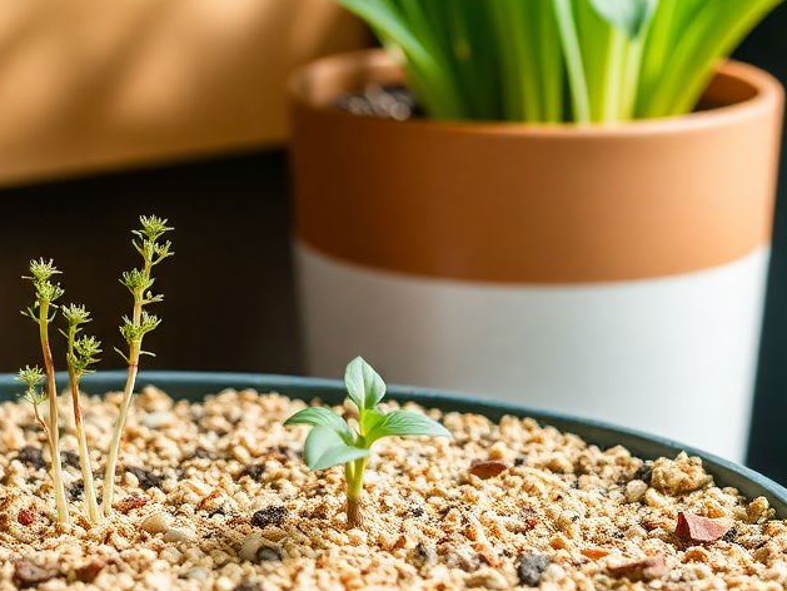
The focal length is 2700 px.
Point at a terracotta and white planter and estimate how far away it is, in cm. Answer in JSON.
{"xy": [541, 253], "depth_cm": 92.9}
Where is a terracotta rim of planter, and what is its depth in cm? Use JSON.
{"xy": [534, 183], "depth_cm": 92.4}
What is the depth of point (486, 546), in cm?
65.9
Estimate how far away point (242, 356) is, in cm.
137.6
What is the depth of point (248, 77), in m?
1.240
